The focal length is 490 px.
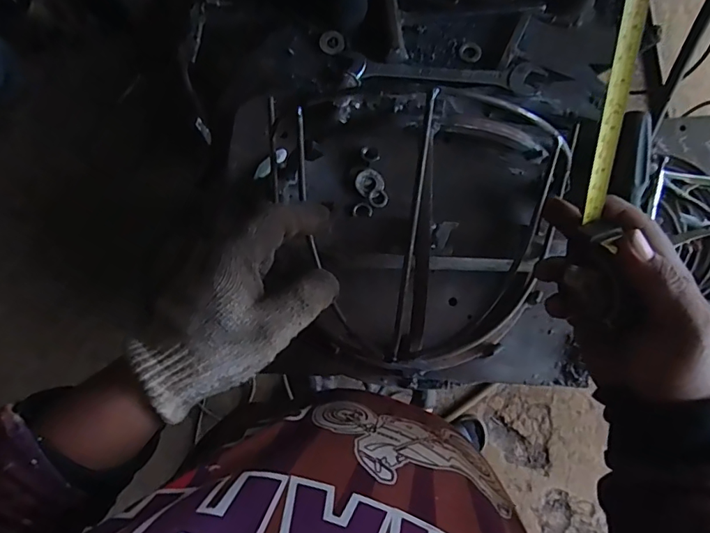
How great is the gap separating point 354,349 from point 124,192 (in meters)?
1.150

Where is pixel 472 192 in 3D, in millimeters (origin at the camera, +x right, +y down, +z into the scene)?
(116, -73, 485)

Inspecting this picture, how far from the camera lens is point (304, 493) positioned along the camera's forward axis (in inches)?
9.27

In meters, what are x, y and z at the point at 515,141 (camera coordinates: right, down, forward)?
(0.123, -0.096, 0.377)

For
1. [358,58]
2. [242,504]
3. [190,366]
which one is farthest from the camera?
[358,58]

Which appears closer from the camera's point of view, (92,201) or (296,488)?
(296,488)

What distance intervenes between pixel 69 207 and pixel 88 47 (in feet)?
1.532

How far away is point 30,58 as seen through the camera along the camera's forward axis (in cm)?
140.3

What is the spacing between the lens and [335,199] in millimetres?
470

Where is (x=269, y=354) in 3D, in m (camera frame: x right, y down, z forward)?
(-0.051, 0.053, 0.295)

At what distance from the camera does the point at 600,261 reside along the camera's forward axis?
288 millimetres

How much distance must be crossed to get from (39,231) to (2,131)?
0.313 meters

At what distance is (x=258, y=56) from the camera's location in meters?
0.538

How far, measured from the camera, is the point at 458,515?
249 mm

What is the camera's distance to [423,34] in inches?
21.05

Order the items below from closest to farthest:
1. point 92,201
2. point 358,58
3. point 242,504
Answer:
point 242,504 → point 358,58 → point 92,201

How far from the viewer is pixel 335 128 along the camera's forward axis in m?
0.474

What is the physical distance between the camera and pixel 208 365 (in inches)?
11.16

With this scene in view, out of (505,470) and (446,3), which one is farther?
(505,470)

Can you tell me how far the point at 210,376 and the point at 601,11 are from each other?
1.917 feet

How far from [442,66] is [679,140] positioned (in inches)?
21.09

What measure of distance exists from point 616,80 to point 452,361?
254 mm

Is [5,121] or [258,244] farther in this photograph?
[5,121]
